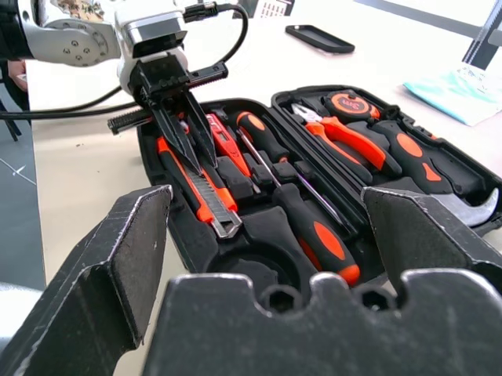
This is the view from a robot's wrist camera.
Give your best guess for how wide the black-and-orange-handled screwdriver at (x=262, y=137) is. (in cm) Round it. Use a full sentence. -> Side to side, the width of the black-and-orange-handled screwdriver at (x=262, y=137) is about 2 cm.
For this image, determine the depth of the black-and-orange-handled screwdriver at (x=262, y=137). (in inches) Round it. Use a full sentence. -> From the viewpoint of this photo, the black-and-orange-handled screwdriver at (x=262, y=137) is 12 in away.
